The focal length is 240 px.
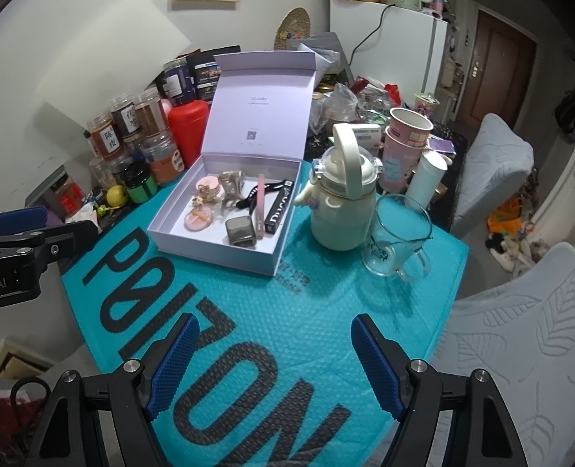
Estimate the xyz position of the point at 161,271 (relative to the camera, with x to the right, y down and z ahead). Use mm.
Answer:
(-219, 63, 373)

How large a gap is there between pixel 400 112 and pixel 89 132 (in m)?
0.69

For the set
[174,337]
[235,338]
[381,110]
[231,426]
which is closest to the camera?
[174,337]

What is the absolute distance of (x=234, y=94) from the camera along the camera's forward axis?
18.47 inches

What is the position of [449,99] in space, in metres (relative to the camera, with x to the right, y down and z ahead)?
(1.113, -0.935, 1.183)

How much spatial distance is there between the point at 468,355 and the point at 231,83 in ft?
2.41

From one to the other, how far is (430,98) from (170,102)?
787 mm

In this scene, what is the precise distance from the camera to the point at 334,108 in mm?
529

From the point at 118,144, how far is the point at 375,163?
0.53 meters

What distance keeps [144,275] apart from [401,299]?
43.4 centimetres

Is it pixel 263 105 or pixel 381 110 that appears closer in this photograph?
pixel 263 105

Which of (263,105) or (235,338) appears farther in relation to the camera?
(263,105)

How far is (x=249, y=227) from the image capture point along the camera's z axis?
1.251 ft

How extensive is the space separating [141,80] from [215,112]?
0.717ft

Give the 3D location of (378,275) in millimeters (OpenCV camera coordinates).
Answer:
(148, 67, 367)

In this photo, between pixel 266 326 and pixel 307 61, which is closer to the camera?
pixel 266 326

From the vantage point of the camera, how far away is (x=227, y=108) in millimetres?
473

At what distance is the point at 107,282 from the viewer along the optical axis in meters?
0.35

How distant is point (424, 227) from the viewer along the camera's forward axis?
30.7cm

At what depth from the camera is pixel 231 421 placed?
0.756 ft

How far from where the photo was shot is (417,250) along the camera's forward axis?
0.29m

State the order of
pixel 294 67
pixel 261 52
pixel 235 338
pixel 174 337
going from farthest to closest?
pixel 294 67
pixel 261 52
pixel 235 338
pixel 174 337

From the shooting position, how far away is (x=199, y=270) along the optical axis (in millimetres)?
375
